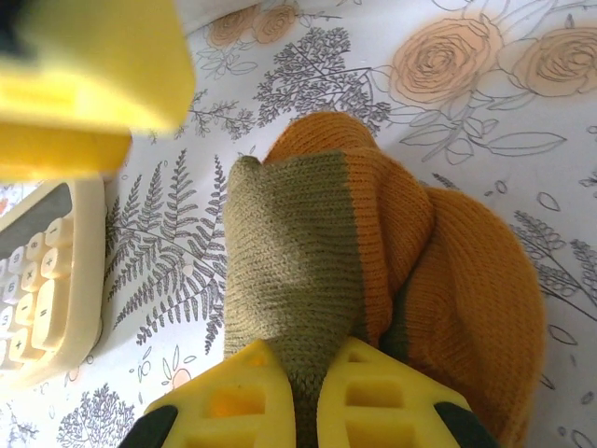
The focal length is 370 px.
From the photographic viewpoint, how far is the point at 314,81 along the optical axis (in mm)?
171

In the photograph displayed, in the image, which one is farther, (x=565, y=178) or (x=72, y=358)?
(x=72, y=358)

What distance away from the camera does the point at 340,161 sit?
0.297 ft

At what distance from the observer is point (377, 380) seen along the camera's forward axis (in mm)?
71

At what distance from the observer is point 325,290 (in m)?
0.083

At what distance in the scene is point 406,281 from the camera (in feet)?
0.322

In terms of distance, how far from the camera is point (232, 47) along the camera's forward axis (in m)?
0.218

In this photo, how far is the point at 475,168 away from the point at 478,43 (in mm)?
52

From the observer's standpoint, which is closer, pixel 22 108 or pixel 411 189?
pixel 22 108

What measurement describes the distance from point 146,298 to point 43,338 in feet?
0.161

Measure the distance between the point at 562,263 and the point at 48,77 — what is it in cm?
11.8

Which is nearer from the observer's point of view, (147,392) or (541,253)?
(541,253)

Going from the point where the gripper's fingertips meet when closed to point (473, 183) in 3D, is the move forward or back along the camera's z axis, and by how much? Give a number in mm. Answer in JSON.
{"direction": "forward", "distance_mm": 24}

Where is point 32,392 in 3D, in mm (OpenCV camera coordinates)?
(-152, 95, 204)

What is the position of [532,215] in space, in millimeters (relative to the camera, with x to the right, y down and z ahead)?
(67, -3, 105)

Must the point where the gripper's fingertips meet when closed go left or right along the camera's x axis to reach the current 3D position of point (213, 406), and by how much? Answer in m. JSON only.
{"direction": "left", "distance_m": 0.017}

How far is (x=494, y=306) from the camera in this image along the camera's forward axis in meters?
0.085

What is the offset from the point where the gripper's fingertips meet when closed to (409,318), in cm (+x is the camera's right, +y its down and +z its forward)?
(2.7, -1.1, 0.1)

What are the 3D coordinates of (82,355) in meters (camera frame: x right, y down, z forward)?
(-0.106, 0.064, 0.175)

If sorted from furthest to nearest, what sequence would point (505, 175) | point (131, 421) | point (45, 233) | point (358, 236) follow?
point (45, 233), point (131, 421), point (505, 175), point (358, 236)

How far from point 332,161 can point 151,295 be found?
0.131 meters

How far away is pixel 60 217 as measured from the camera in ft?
0.690

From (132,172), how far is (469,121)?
194 millimetres

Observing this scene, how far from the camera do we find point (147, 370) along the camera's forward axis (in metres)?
0.163

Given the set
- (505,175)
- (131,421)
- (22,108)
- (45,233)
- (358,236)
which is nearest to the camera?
(22,108)

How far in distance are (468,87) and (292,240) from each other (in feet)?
0.303

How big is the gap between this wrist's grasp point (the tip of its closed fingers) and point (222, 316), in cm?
6.7
